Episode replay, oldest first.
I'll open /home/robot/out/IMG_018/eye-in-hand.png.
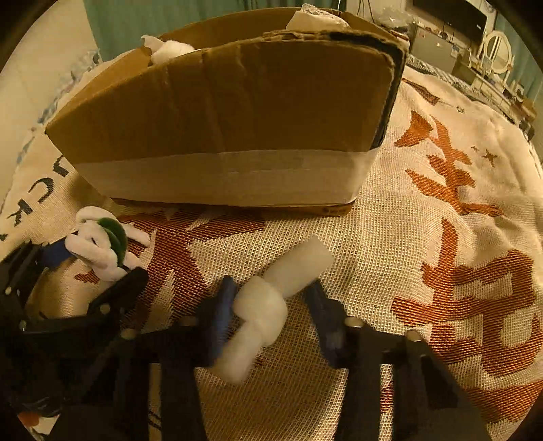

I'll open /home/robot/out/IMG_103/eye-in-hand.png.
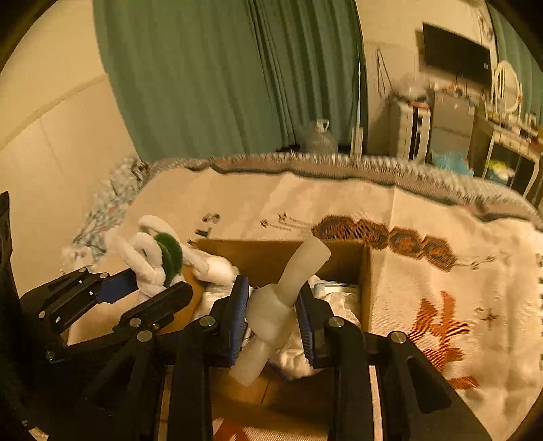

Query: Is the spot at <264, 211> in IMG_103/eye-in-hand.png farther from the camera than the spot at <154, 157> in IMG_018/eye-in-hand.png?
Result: yes
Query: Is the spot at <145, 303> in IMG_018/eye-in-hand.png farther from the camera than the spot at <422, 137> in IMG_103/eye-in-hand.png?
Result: no
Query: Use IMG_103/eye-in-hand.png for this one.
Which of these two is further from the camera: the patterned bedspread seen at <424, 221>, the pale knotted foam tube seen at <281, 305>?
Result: patterned bedspread
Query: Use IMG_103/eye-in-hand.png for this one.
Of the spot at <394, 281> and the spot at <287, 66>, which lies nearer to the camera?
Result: spot at <394, 281>
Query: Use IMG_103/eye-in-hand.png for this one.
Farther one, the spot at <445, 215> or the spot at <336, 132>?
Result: spot at <336, 132>
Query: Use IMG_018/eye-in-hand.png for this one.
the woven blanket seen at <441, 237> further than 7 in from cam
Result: no
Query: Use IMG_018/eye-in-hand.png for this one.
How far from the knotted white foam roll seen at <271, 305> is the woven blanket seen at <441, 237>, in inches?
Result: 5.2
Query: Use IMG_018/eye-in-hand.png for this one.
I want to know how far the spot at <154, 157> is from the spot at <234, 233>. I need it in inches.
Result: 2.7
